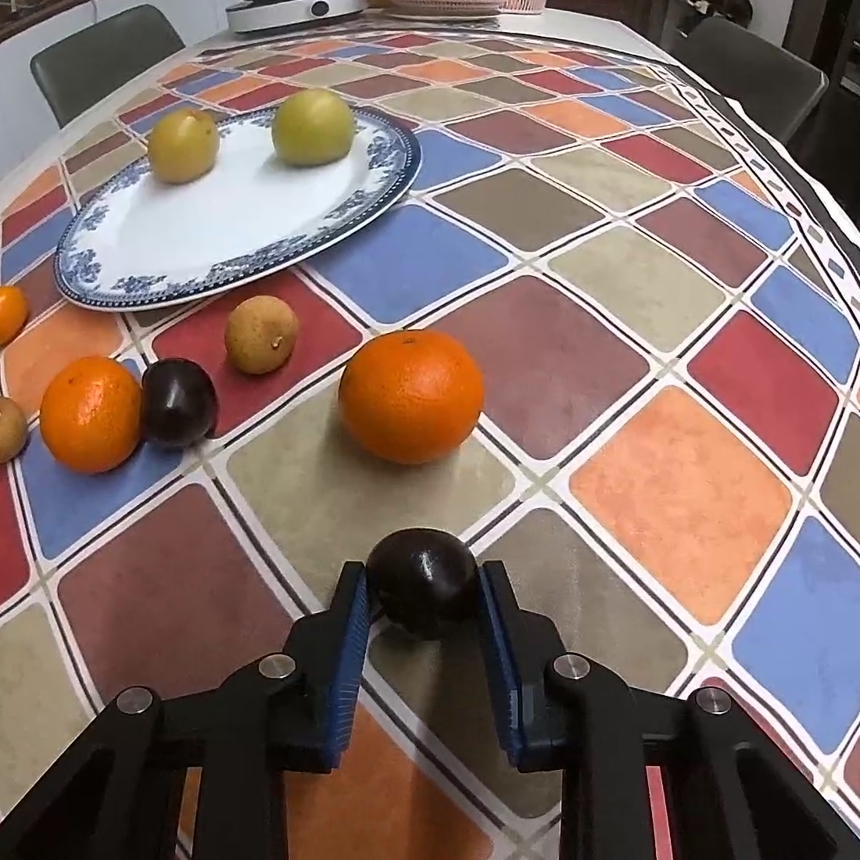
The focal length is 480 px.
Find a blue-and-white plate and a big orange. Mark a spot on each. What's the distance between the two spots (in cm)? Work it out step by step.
Blue-and-white plate: at (148, 245), depth ≈ 20.9 cm
Big orange: at (413, 389), depth ≈ 12.2 cm
Gap across the image ≈ 17.0 cm
Depth gap = 20.9 - 12.2 = 8.7 cm
Distance = sqrt(gap across the image^2 + depth gap^2) = sqrt(17.0^2 + 8.7^2) = 19.1 cm
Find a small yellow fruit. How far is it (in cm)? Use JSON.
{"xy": [260, 332], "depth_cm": 15.0}
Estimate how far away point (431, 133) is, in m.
0.269
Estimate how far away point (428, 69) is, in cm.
35.9
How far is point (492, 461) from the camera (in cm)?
14.8
